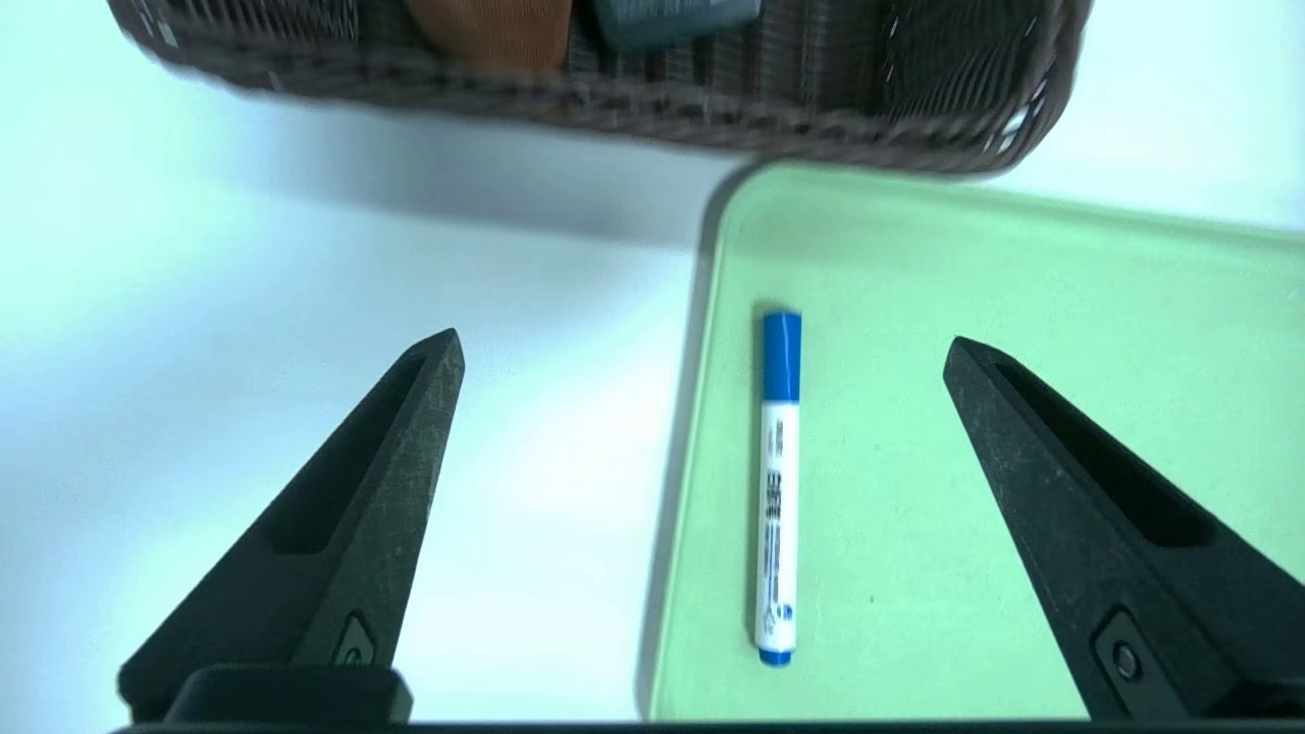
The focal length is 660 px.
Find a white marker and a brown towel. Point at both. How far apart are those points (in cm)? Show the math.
White marker: at (781, 324), depth ≈ 27.1 cm
Brown towel: at (496, 32), depth ≈ 22.2 cm
Difference in the image plane ≈ 14.3 cm
Depth difference = 27.1 − 22.2 = 4.9 cm
Total distance = √(difference in the image plane² + depth difference²) = √(14.3² + 4.9²) = 15.1 cm
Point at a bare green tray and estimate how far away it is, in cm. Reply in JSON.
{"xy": [1144, 307], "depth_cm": 28.7}
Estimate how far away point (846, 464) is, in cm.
28.3
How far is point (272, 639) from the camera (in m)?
0.064
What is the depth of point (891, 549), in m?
0.281
